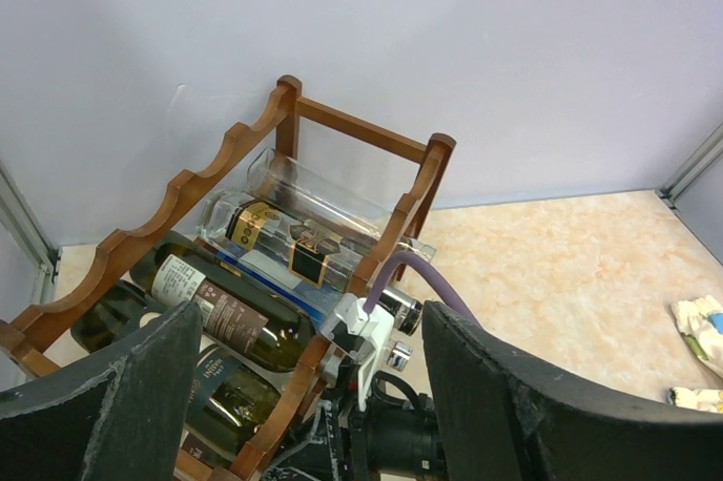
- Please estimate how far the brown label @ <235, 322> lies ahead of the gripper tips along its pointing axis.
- Approximately 0.156 m
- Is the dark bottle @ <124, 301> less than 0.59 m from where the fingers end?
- Yes
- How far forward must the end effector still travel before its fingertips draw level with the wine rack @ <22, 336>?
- Approximately 0.087 m
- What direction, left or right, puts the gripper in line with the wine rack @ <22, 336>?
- Left
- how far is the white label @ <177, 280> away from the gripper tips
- Approximately 0.337 m
